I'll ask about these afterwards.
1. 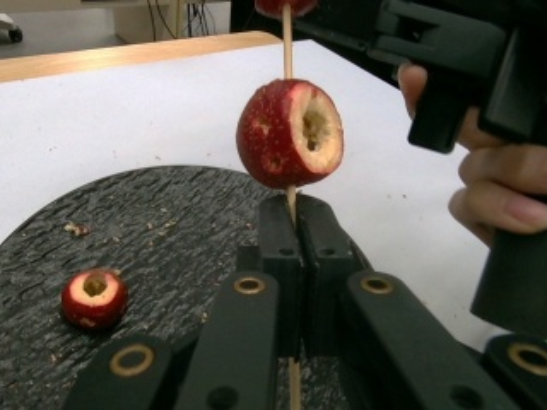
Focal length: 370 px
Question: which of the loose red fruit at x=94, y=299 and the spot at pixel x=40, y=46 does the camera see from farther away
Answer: spot at pixel x=40, y=46

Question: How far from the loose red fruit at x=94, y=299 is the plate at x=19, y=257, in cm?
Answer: 5.3

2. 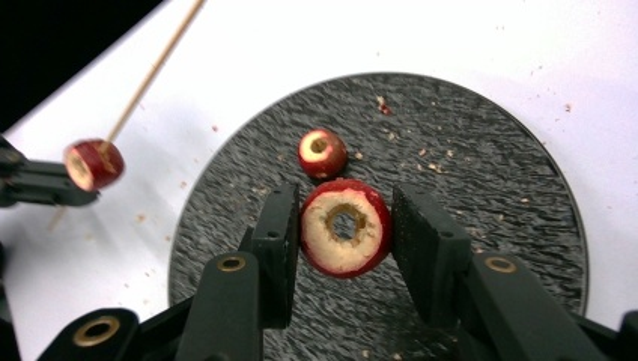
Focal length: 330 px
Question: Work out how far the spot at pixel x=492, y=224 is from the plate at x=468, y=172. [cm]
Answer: 3.0

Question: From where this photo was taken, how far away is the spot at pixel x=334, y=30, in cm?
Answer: 28.4

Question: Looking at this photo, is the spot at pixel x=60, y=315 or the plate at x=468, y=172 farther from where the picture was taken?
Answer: spot at pixel x=60, y=315

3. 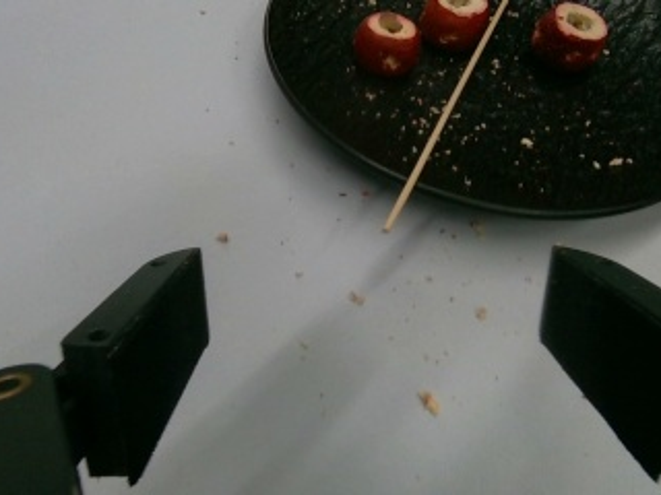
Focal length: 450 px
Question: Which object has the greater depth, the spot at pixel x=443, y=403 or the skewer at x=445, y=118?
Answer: skewer at x=445, y=118

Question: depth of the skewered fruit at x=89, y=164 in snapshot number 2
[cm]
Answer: 18.3

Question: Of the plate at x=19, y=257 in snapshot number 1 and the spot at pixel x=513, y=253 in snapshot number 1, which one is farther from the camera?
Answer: plate at x=19, y=257 in snapshot number 1

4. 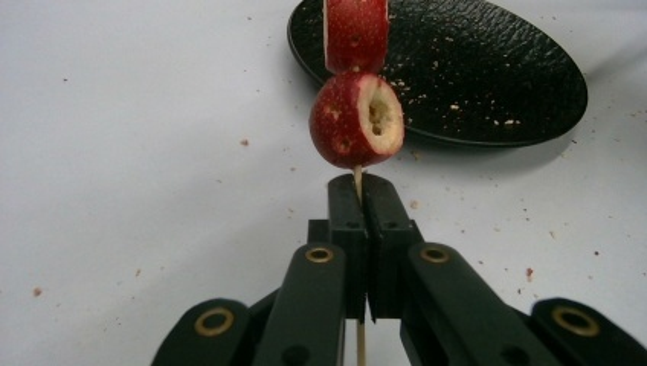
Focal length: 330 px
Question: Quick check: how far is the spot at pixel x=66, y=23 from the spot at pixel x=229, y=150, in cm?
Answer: 17.8

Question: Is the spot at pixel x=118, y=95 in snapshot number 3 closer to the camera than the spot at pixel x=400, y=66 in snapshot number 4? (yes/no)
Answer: Yes.

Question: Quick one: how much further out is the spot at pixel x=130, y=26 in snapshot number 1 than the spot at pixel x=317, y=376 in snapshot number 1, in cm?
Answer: 150.9

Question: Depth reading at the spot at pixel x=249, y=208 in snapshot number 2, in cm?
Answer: 20.8

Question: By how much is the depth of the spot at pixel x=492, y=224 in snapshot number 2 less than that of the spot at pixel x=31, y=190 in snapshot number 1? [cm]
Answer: 8.8

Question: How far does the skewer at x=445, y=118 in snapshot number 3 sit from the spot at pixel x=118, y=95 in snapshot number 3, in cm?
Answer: 14.6

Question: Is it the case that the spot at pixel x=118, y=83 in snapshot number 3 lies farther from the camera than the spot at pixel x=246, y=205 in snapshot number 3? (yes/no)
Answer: Yes.

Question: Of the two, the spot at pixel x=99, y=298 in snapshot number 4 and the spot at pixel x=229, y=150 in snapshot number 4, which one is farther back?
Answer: spot at pixel x=229, y=150 in snapshot number 4

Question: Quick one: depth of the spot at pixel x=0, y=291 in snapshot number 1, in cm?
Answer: 16.8

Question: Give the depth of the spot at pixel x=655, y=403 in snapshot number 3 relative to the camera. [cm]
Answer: 7.0

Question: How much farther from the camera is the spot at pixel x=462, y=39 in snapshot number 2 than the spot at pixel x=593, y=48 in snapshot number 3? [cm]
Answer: 3.1

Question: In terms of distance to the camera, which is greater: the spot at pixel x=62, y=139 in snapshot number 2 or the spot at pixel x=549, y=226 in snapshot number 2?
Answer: spot at pixel x=62, y=139 in snapshot number 2

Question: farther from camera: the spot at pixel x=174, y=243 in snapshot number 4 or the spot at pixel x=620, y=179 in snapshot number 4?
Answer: spot at pixel x=620, y=179 in snapshot number 4

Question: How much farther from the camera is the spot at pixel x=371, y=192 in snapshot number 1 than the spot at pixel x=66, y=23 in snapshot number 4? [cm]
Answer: 8.2

